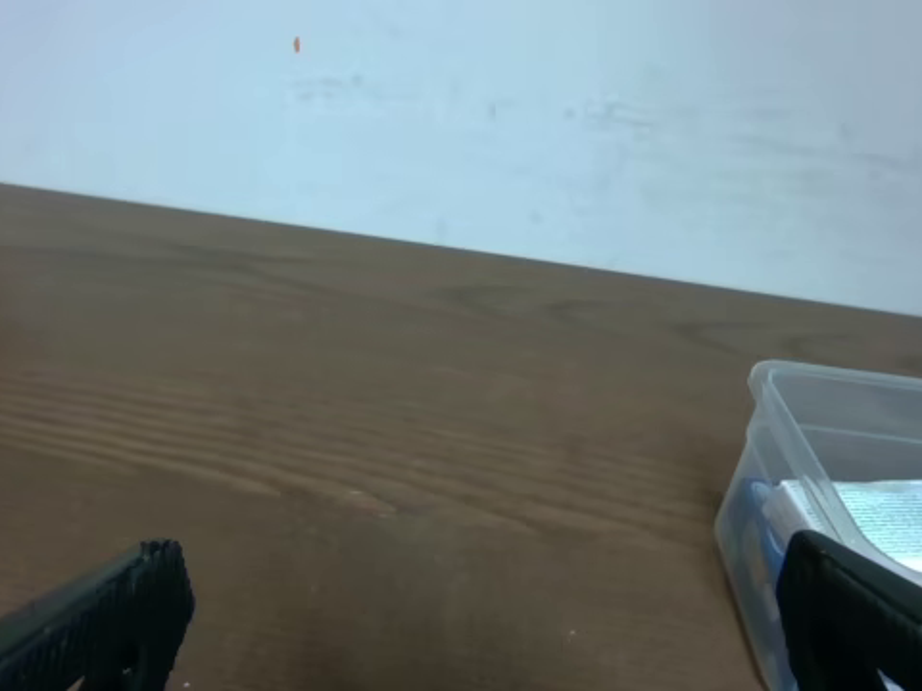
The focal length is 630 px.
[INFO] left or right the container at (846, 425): right
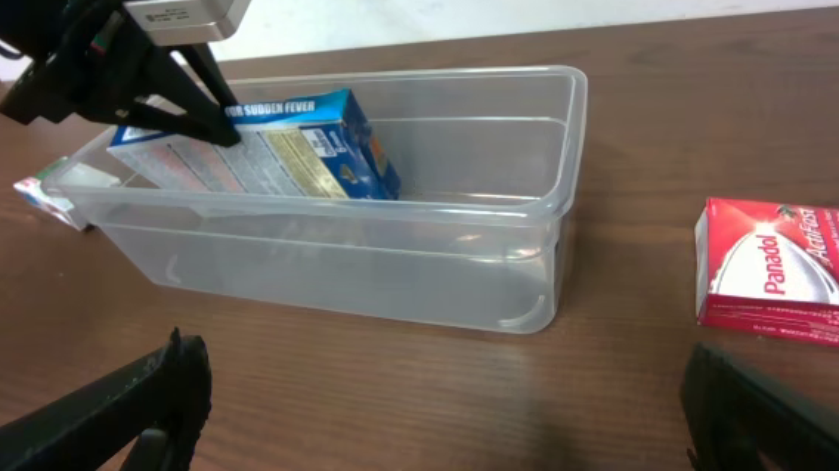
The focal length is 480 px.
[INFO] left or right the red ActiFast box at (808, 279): right
